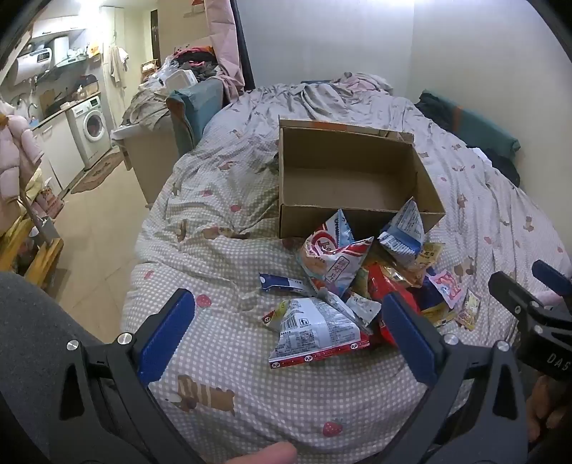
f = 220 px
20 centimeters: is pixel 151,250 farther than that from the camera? yep
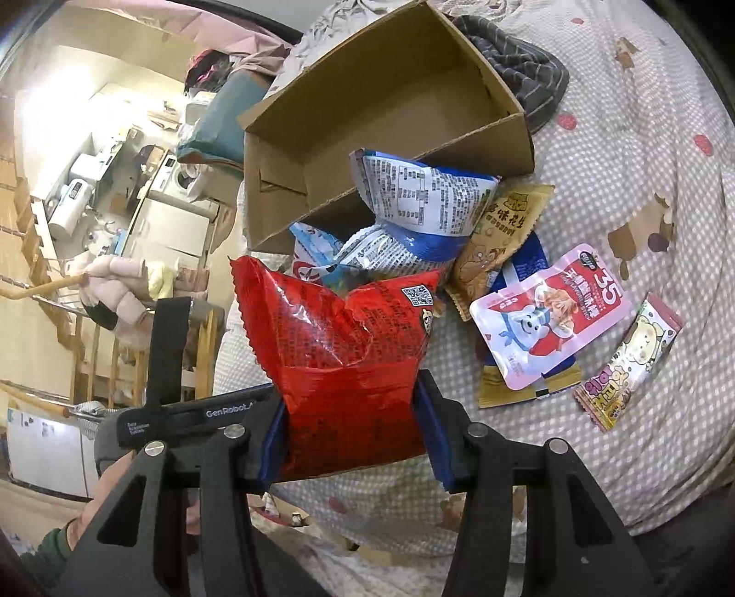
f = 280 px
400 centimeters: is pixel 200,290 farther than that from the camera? nope
